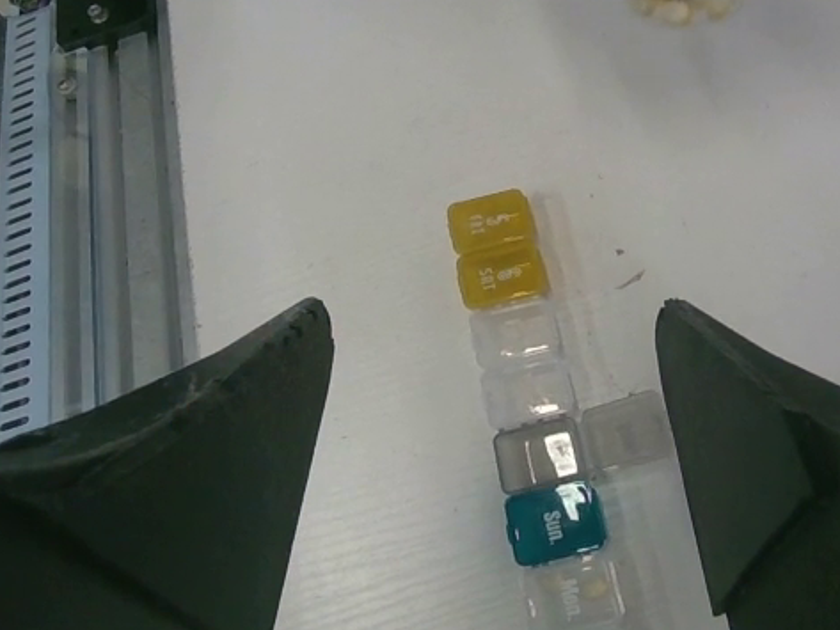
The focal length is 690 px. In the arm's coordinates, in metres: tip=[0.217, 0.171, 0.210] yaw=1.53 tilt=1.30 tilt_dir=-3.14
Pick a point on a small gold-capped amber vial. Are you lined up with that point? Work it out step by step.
Small gold-capped amber vial: at (489, 220)
Going straight down, the gripper lands at: (559, 428)
Error right in the image ≈ -0.032 m
Error up in the image ≈ 0.101 m
Image right, in the arm's axes = (cos(yaw), sin(yaw)) = (cos(1.53), sin(1.53)) = (0.041, 0.999)
Image up, in the arm's axes = (-sin(yaw), cos(yaw)) = (-0.999, 0.041)
Move = error right · image right + error up · image up = -0.032 · (0.041, 0.999) + 0.101 · (-0.999, 0.041) = (-0.102, -0.028) m
Goal = tip + move = (0.217, 0.171) + (-0.102, -0.028) = (0.115, 0.143) m
Length of the move = √((-0.102)² + (-0.028)²) = 0.106 m
Lined up (within 0.02 m)? 0.106 ≥ 0.02, so no
